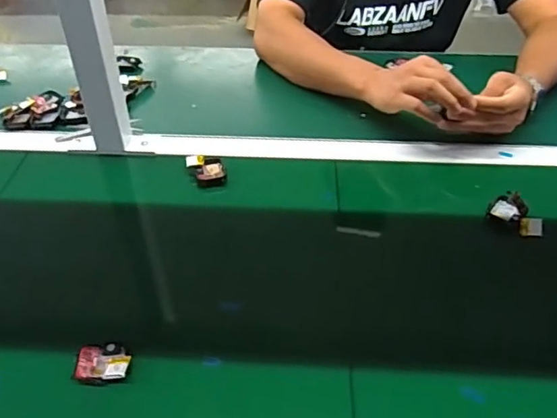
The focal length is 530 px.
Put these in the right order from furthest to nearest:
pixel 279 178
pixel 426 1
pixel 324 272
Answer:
pixel 324 272 > pixel 426 1 > pixel 279 178

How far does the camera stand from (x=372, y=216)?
107.9 cm

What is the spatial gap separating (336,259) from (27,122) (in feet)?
2.07

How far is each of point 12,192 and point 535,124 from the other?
2.373ft

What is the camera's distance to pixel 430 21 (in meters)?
0.99

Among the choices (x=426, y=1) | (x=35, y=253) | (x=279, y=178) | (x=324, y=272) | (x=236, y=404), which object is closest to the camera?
(x=236, y=404)

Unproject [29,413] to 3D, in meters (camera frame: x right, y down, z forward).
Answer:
(-0.221, 0.182, 0.468)

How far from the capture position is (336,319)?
1098 millimetres

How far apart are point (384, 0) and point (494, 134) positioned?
1.314 ft

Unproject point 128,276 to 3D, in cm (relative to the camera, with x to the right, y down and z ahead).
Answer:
(-22.5, 10.2, 79.2)

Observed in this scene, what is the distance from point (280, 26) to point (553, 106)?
16.96 inches

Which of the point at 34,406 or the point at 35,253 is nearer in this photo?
the point at 34,406

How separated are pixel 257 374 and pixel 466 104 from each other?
1.329ft

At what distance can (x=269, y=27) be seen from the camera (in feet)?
2.71

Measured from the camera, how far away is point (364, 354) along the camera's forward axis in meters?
1.12

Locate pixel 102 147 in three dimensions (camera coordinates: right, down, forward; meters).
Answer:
(-0.228, -0.079, 0.686)

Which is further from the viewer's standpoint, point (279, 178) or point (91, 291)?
point (91, 291)

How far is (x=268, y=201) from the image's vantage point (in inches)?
26.52

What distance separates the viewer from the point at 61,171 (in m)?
0.69

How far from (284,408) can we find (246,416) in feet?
0.11

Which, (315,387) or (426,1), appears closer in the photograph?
(315,387)

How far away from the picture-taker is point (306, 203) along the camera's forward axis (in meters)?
0.68

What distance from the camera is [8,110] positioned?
0.74 m
